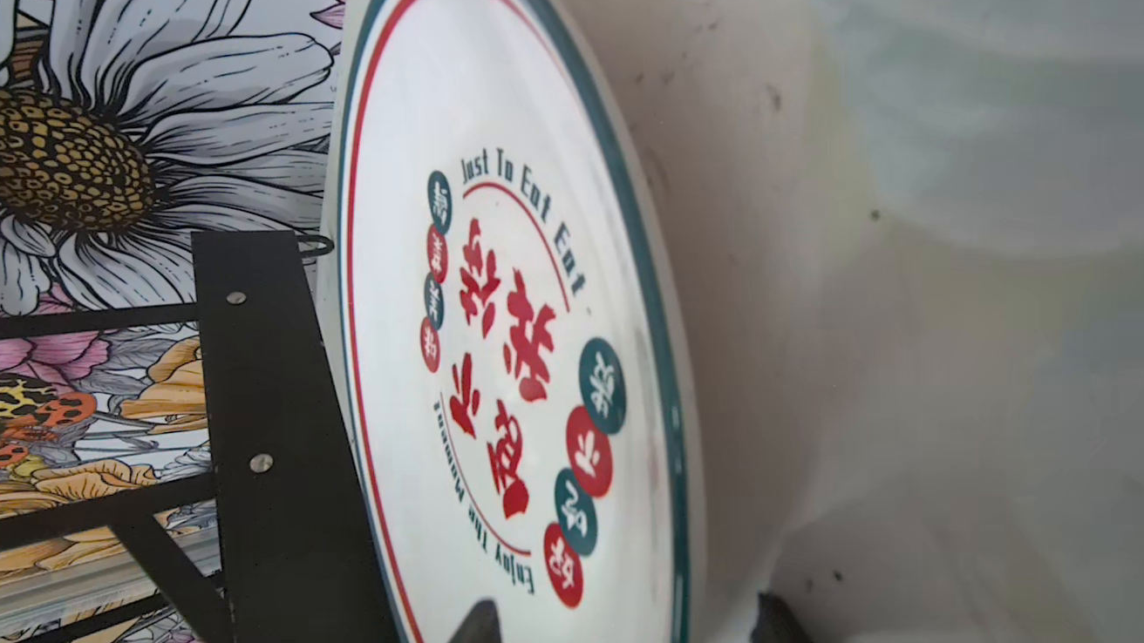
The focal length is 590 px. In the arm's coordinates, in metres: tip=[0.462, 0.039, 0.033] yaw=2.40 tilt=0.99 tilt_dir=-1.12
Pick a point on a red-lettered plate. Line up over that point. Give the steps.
Red-lettered plate: at (514, 333)
Spot straight below the gripper: (713, 584)
Offset right in the image ≈ -0.067 m
Offset up in the image ≈ 0.033 m
Image right, in the arm's axes = (cos(yaw), sin(yaw)) = (cos(2.40), sin(2.40)) = (-0.737, 0.675)
Image up, in the arm's axes = (-sin(yaw), cos(yaw)) = (-0.675, -0.737)
Move = offset right × image right + offset up × image up = -0.067 × (-0.737, 0.675) + 0.033 × (-0.675, -0.737) = (0.027, -0.070) m
New position = tip + move = (0.462, 0.039) + (0.027, -0.070) = (0.489, -0.031) m
Length of the move = √(0.027² + (-0.070)²) = 0.075 m
Lined up before moving (within 0.02 m)? 0.075 ≥ 0.02, so no
